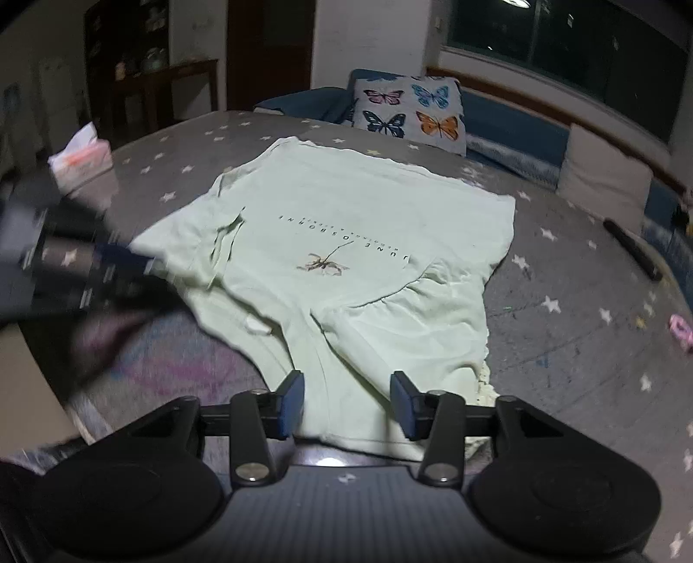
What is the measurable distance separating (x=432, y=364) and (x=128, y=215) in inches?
15.49

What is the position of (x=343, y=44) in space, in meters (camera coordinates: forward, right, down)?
(1.662, -0.019, -1.710)

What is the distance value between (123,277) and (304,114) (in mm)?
1603

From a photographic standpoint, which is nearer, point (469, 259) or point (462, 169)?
point (469, 259)

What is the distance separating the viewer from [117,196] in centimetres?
37.4

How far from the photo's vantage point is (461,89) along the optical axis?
4.967 ft

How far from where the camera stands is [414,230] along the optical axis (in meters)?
0.350

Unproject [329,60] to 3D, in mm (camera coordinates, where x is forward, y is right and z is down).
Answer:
(1778, -118, -1652)

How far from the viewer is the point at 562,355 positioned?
0.237 meters

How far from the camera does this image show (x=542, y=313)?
273 mm

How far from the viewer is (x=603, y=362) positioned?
233mm

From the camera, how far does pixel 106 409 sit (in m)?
0.168

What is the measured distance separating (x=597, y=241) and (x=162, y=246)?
0.609 m

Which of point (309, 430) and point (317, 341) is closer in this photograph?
point (309, 430)

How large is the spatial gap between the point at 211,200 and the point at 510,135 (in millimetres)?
1795

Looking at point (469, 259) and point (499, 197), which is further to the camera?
point (499, 197)

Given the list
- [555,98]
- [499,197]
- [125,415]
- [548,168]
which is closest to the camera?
[125,415]

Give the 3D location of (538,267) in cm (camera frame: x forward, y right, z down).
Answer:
(32.8, 22.5, -3.7)

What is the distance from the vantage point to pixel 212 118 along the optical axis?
677 millimetres

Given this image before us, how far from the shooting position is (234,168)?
1.454 ft

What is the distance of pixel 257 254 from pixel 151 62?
9.913 feet

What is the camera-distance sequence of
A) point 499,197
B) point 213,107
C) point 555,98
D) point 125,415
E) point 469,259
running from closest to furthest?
point 125,415, point 469,259, point 499,197, point 555,98, point 213,107

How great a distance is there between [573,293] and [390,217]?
23.5 cm
